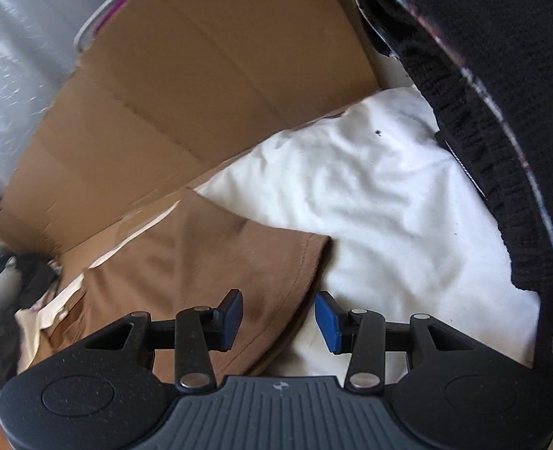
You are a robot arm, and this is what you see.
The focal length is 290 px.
how far away is the folded black garment at (519, 101) from the camera in this shot
In centimeters, please.
5.1 centimeters.
Which is the closer of the two, the white sheet at (394, 206) or the point at (135, 56)?
The white sheet at (394, 206).
Check whether the point at (158, 281) lies at a greater depth than the point at (398, 177). Write 1 for yes and 0 for no.
1
how far apart the folded black garment at (519, 101) and the white sheet at (394, 206)
In centimeters, please.
12.1 centimeters.
Give the depth of the point at (104, 97) relative to the camera. In centimeters, please.
25.3 centimeters.
Checking: how far is the point at (73, 98) from my camera right now (centimeters)?
25.8 centimeters.
What's the camera's distance to the point at (265, 75) (centimeters)?
24.3 centimeters.
